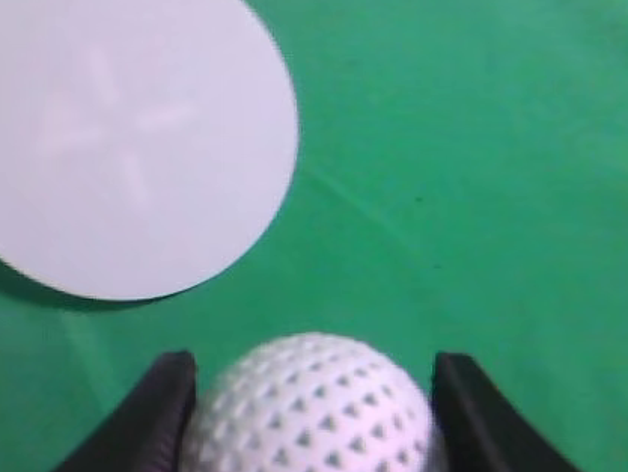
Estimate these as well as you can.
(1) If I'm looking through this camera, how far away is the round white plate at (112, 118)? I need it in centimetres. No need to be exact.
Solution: I'd estimate 25 cm.
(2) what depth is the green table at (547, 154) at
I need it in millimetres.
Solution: The camera is 249 mm from the green table at (547, 154).
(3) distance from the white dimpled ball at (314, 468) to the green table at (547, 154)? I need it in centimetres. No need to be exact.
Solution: It comes to 18 cm.
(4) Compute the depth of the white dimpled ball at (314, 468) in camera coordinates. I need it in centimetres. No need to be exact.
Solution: The camera is 10 cm from the white dimpled ball at (314, 468).
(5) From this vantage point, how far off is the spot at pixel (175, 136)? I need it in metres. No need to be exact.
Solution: It's 0.25 m away.
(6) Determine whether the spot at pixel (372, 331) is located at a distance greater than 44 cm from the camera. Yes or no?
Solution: No.
